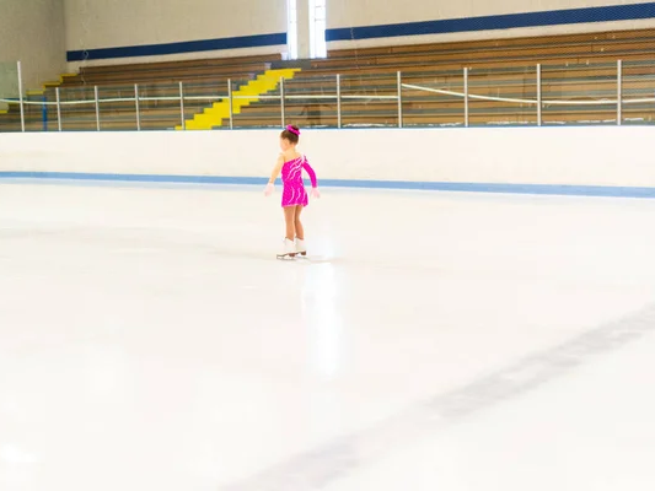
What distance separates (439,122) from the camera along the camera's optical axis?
11790 millimetres

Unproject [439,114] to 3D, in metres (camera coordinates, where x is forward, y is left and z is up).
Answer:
(11.78, -1.33, 1.56)

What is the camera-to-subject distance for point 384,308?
4.80 metres

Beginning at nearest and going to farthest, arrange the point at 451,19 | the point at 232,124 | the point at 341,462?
1. the point at 341,462
2. the point at 232,124
3. the point at 451,19

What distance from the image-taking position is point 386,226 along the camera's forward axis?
8.30 meters

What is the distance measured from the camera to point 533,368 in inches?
141

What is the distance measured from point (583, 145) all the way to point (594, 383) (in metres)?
7.57

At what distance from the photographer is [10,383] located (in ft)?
11.5

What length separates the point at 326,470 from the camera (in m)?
2.57

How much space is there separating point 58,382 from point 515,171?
327 inches

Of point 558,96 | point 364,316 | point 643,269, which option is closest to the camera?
point 364,316

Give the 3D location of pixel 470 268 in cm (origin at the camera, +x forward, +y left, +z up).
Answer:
(597, -86, -14)

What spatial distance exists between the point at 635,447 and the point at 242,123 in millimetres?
11385

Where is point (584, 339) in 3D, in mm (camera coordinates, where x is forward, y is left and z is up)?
(4017, -1041, -381)

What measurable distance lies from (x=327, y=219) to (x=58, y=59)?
15.8 m

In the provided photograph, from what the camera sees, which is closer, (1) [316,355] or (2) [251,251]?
(1) [316,355]

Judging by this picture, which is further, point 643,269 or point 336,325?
point 643,269

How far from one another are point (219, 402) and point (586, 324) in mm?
1824

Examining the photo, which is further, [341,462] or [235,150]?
[235,150]

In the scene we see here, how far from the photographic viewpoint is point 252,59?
19780 millimetres

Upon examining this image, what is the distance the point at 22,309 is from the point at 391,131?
7789 mm

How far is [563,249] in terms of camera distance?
6632mm

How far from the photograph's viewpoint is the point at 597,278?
5503 mm
